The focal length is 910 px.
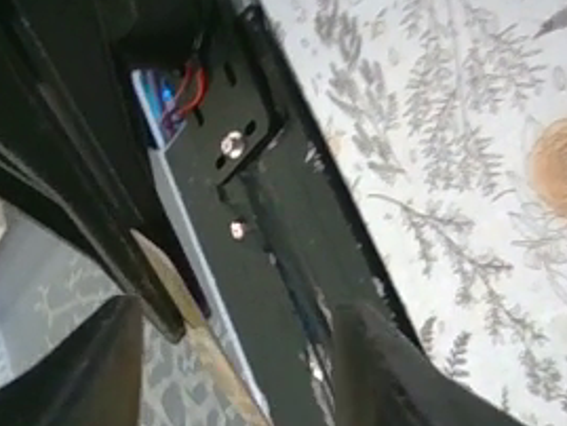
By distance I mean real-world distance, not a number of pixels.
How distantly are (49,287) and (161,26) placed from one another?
318 mm

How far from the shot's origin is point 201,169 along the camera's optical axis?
0.55 m

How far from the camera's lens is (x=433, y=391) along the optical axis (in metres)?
0.10

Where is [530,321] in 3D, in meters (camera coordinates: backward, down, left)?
(-0.386, 0.045, -0.102)

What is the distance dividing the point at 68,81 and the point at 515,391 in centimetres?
28.1

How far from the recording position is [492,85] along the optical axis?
389 mm

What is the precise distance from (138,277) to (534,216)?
0.767ft

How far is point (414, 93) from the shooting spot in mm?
423

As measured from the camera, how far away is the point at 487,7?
38.6 centimetres

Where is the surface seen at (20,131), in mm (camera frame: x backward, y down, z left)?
(-174, -16, 51)

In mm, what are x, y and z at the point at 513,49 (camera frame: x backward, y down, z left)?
(-378, -67, -94)

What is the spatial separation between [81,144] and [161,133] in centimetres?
41.4

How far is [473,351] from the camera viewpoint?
16.21 inches

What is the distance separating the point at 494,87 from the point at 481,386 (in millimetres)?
132

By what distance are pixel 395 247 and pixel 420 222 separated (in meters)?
0.02

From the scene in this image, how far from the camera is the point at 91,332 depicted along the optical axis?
4.65 inches

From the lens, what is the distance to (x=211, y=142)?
0.54m

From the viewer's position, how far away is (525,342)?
1.274 feet
